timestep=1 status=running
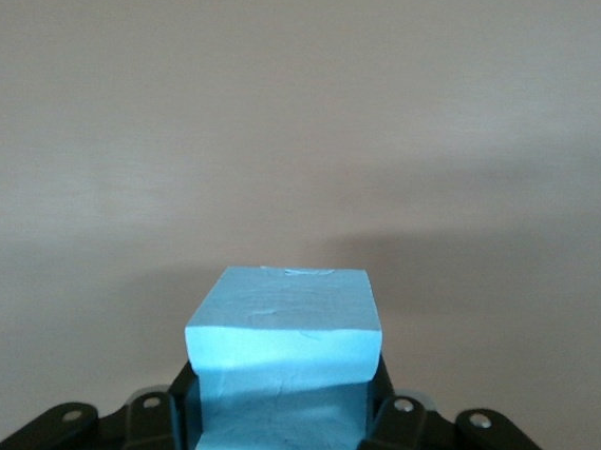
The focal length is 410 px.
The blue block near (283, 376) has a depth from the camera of 13 centimetres.
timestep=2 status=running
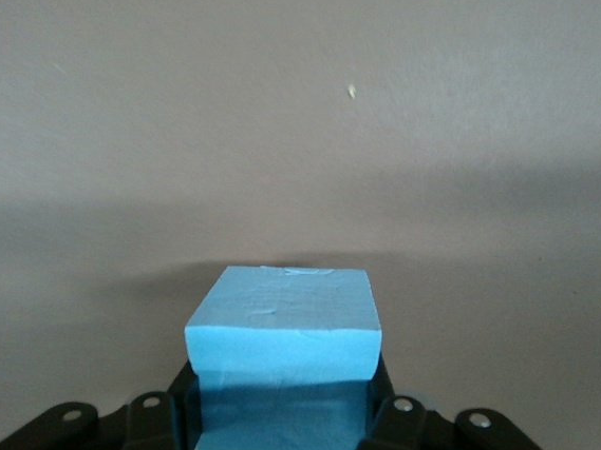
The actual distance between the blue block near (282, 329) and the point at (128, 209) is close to 12 centimetres.
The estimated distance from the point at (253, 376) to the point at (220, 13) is 17 centimetres.
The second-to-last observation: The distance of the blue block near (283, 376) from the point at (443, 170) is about 22 centimetres.
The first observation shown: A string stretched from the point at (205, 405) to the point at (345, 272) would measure 8 centimetres.
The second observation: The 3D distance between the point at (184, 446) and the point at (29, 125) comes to 17 centimetres.
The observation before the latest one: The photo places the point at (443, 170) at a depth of 29 centimetres.
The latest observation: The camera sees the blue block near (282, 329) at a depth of 13 centimetres.
